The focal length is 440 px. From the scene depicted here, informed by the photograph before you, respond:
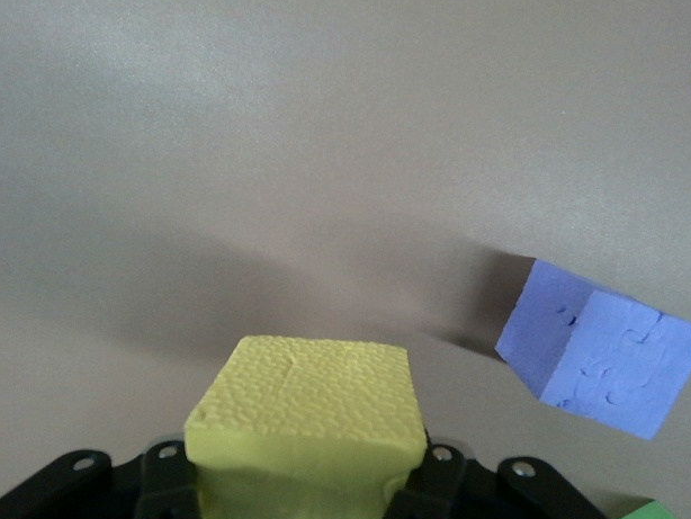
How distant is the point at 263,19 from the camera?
22.6 centimetres

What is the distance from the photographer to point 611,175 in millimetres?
240

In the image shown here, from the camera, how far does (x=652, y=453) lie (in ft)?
0.900

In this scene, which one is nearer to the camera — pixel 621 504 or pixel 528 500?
pixel 528 500

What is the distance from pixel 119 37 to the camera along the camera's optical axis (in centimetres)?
22.8

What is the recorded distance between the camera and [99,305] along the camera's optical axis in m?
0.257

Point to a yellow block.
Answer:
[302,419]

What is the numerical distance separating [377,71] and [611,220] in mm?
155

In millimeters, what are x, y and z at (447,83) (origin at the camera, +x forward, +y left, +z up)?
(231, -54, 93)

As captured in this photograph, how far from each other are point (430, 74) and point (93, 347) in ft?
0.824

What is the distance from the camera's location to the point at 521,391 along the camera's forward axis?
26.6 cm

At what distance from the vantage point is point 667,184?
0.790 feet

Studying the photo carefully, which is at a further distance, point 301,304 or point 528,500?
point 301,304

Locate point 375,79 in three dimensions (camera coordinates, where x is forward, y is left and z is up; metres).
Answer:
(0.231, -0.016, 0.096)

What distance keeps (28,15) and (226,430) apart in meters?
0.248

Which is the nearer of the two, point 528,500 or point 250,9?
point 528,500

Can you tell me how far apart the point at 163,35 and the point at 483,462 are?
1.022 feet

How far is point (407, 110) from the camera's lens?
23.4 centimetres
